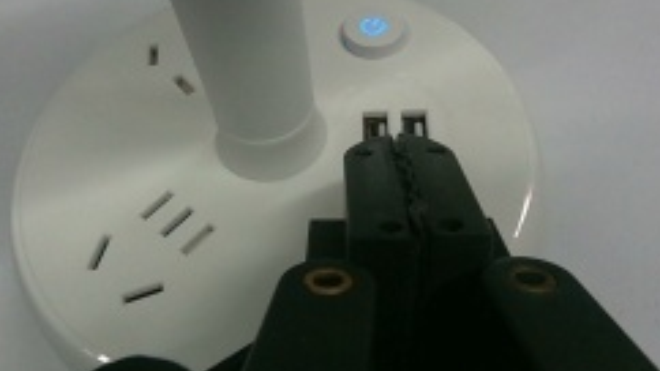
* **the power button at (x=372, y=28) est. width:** 0.016 meters.
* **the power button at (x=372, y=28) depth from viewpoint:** 0.146 meters.
